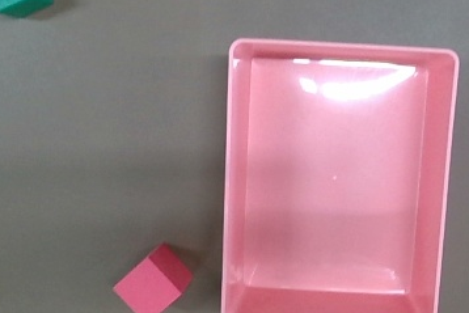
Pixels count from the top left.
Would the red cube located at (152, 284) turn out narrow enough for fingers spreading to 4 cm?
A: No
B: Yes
A
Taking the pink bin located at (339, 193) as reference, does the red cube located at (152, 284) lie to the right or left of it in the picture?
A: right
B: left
B
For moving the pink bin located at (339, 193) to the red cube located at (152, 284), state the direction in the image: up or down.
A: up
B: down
B
